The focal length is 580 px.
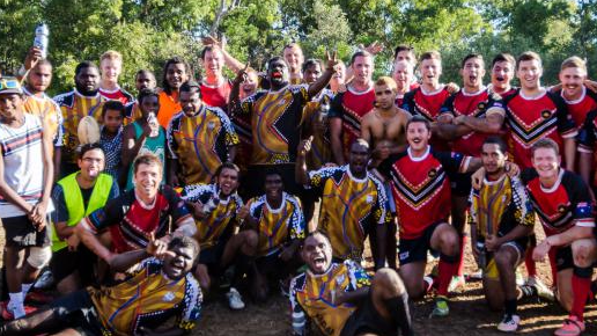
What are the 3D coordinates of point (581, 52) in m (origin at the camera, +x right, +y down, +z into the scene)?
(18.30, -7.44, 36.42)

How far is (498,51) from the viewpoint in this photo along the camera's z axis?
3641 cm

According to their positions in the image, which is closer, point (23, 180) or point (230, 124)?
point (23, 180)

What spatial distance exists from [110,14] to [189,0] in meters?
5.11

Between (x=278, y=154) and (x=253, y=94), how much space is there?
36.0 inches

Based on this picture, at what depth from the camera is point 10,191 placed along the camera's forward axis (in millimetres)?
5969

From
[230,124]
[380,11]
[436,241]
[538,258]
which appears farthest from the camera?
[380,11]

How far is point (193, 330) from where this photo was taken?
19.8ft

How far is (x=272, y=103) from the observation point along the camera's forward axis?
25.6 feet

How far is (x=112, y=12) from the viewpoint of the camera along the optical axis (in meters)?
29.2

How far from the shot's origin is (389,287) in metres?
4.81

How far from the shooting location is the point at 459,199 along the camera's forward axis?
7.16 m

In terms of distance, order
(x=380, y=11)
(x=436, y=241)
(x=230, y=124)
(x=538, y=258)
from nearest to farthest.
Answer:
1. (x=538, y=258)
2. (x=436, y=241)
3. (x=230, y=124)
4. (x=380, y=11)

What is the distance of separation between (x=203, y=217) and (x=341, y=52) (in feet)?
96.0

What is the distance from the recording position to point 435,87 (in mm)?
7515

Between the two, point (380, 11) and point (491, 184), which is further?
point (380, 11)

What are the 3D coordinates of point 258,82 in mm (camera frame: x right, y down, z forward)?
(-646, -1395, 9594)

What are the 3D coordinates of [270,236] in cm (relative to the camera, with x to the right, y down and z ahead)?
(-33, 81, 703)

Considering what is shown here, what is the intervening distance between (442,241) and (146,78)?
465cm

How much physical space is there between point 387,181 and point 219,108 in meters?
2.46

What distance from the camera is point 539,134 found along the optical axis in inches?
255

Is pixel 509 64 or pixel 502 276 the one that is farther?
pixel 509 64

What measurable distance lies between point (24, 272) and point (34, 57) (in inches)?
97.3
